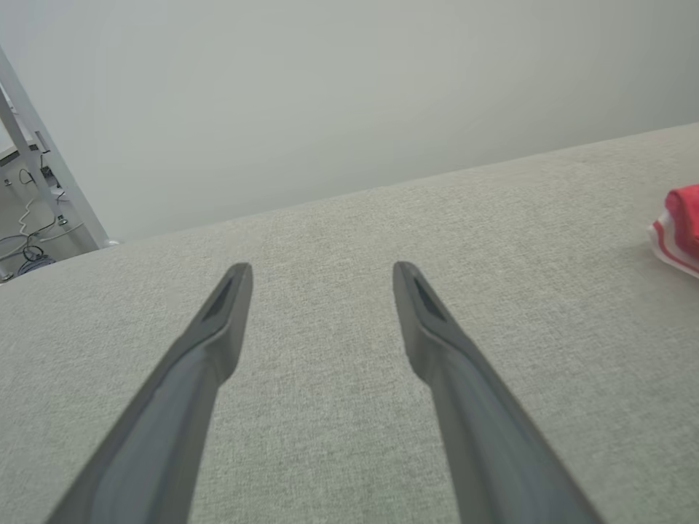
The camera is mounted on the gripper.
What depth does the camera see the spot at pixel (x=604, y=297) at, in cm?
22 centimeters

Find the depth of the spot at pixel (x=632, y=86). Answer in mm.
627 millimeters

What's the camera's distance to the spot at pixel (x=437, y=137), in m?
0.62 meters

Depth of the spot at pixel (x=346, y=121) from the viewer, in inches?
23 inches

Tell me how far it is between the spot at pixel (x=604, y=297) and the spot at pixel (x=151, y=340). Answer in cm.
29 centimeters

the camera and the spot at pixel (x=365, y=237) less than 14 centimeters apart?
nope

